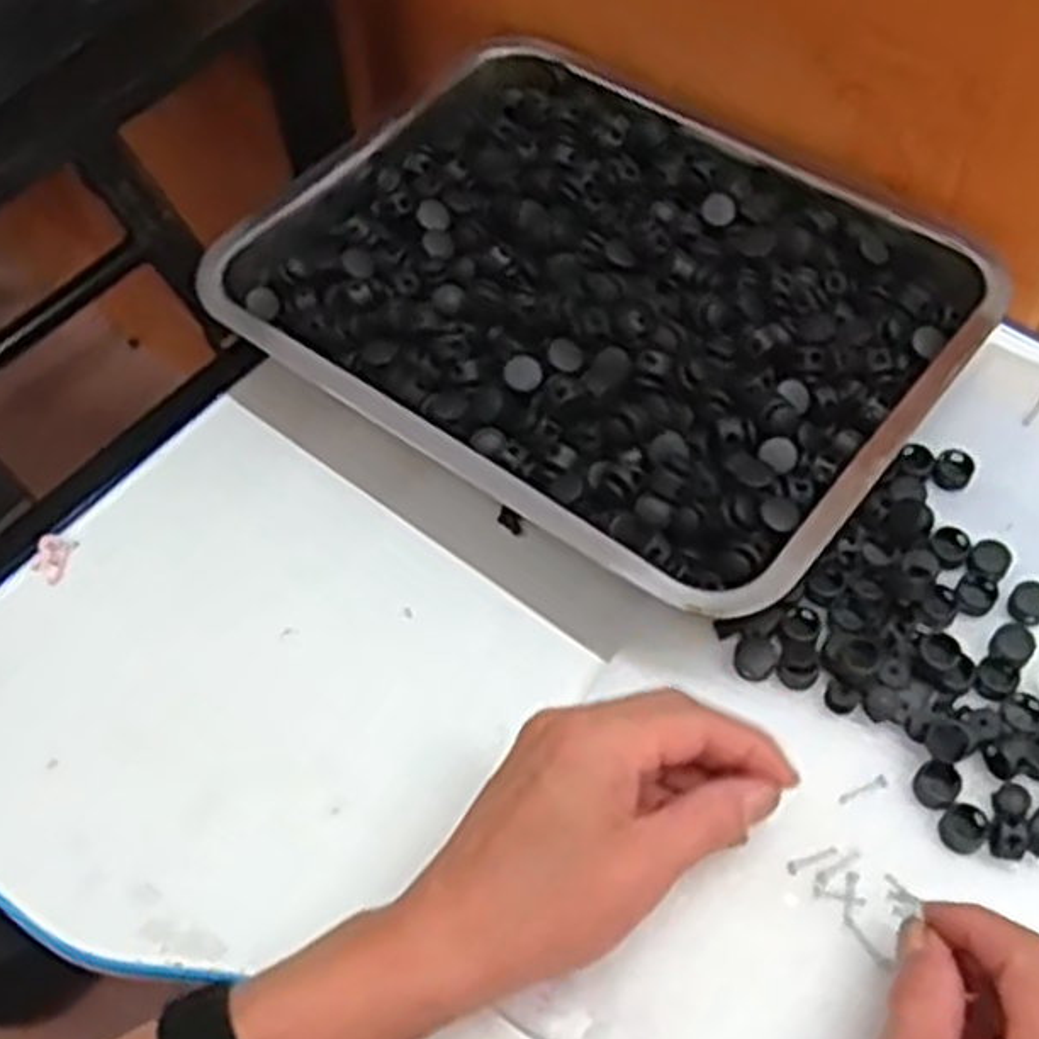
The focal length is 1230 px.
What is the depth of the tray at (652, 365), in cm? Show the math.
Edges: (335, 151), (867, 498)
True span ≈ 29.6 cm
Span in pixels = sqrt((867 - 335)^2 + (498 - 151)^2) = 635 px
Depth = focal length * true span / span in pixels = 1230 * 29.6 / 635 = 57.3 cm
